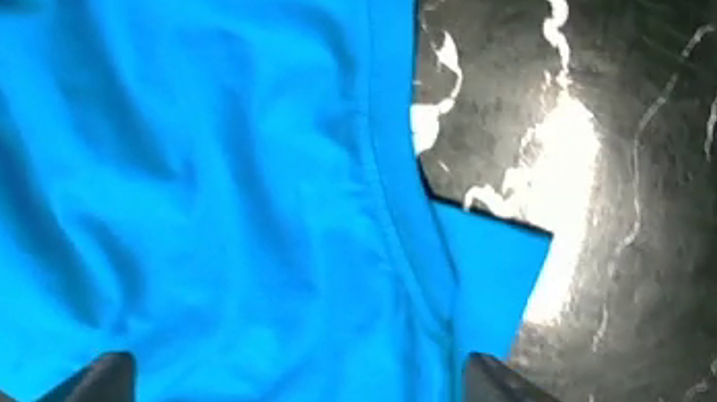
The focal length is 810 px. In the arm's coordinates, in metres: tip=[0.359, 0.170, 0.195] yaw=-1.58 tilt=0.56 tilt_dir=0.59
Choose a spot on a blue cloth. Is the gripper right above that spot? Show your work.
Blue cloth: at (87, 128)
Going straight down, the gripper lands at: (459, 126)
Offset right in the image ≈ -0.144 m
Offset up in the image ≈ -0.004 m
Image right, in the arm's axes = (cos(yaw), sin(yaw)) = (cos(-1.58), sin(-1.58)) = (-0.009, -1.000)
Image up, in the arm's axes = (-sin(yaw), cos(yaw)) = (1.000, -0.009)
Move = offset right * image right + offset up * image up = -0.144 * (-0.009, -1.000) + (-0.004) * (1.000, -0.009) = (-0.003, 0.144) m
Target = tip + move = (0.359, 0.170) + (-0.003, 0.144) = (0.356, 0.314) m
Distance to move = sqrt((-0.003)^2 + 0.144^2) = 0.144 m
Lined up (within 0.02 m)? 0.144 >= 0.02, so no
